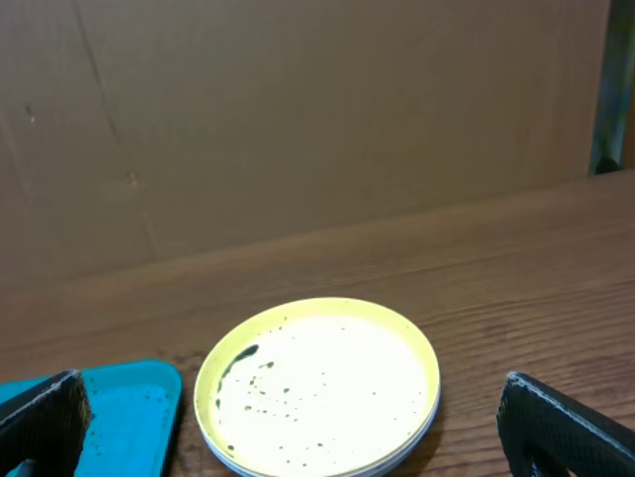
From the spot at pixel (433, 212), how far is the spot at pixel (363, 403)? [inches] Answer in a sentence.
The distance separating the spot at pixel (433, 212) and the spot at pixel (363, 403) is roughly 14.8 in.
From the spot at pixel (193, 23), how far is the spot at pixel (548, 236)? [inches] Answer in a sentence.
The distance separating the spot at pixel (193, 23) and the spot at pixel (548, 236) is roughly 19.5 in.
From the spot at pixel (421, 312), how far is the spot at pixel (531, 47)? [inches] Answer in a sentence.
The distance separating the spot at pixel (421, 312) and the spot at pixel (531, 47) is roughly 15.5 in.
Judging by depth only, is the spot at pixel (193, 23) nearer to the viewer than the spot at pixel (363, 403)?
No.
